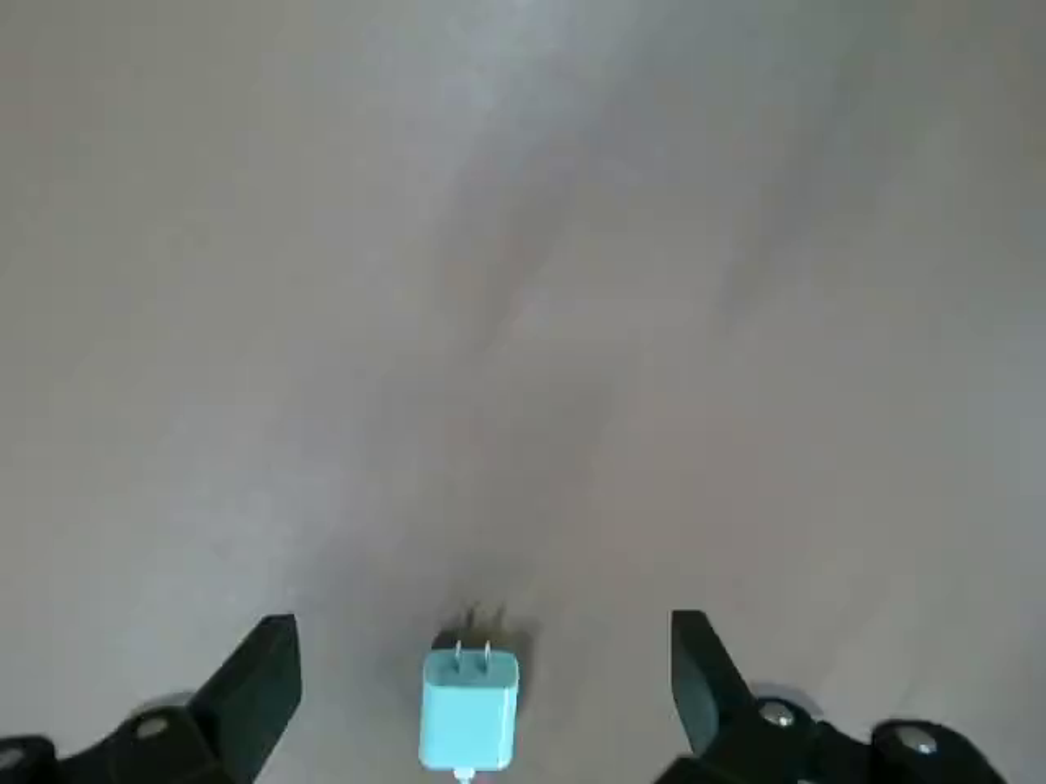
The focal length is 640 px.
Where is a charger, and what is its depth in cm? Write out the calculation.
Position in the image: (469, 690)
Edges: (422, 709), (515, 715)
Span in the image = √((515 - 422)² + (715 - 709)²) = 93 px
Physical span ≈ 4.1 cm
Depth = focal length × physical span / span in the image = 640 × 4.1 / 93 = 28.2 cm
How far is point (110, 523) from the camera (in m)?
0.27
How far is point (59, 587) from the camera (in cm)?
27.5
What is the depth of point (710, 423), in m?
0.28
